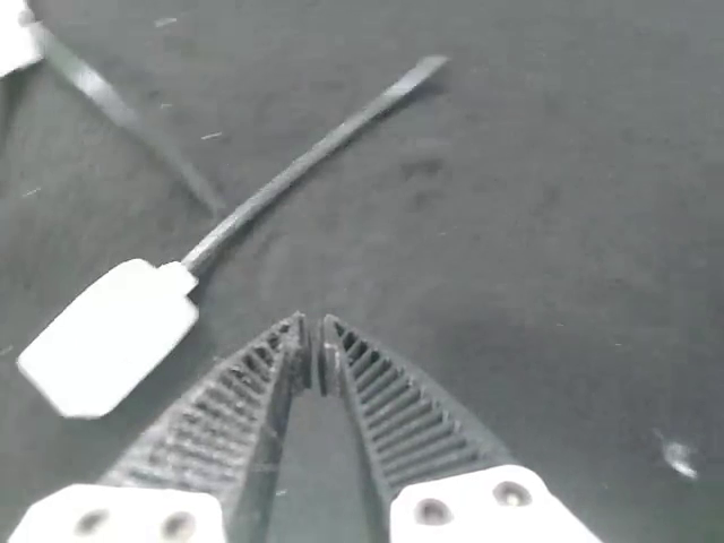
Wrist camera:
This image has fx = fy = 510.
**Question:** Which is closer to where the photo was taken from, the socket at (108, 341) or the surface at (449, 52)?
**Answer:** the socket at (108, 341)

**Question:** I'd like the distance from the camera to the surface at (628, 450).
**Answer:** 16.4 centimeters

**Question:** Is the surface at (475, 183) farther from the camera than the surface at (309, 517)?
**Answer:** yes

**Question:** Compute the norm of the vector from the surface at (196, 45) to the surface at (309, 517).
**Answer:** 19.1 centimeters

